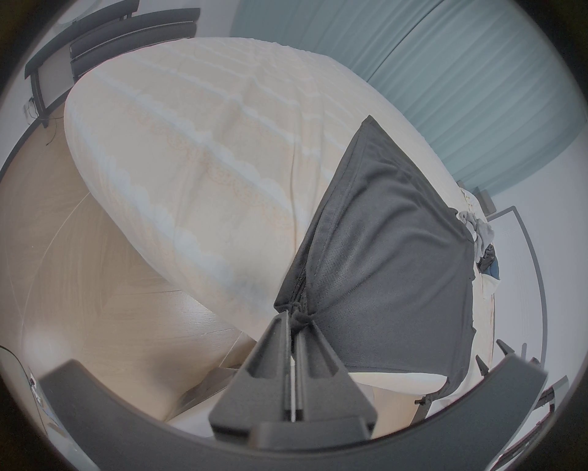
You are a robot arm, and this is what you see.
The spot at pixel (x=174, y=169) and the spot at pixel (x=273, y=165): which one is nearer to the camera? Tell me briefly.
The spot at pixel (x=174, y=169), I think.

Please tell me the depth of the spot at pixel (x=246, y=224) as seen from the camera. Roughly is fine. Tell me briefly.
About 116mm from the camera.

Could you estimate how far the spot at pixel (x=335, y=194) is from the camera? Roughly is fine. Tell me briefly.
The spot at pixel (x=335, y=194) sits about 161mm away.

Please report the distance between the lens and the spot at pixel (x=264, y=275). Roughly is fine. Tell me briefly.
Around 113mm.

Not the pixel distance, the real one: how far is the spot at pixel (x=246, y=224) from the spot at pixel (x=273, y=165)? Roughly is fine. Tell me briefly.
I get 66mm.

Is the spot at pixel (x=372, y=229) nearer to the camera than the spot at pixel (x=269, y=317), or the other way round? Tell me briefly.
That's the spot at pixel (x=269, y=317).

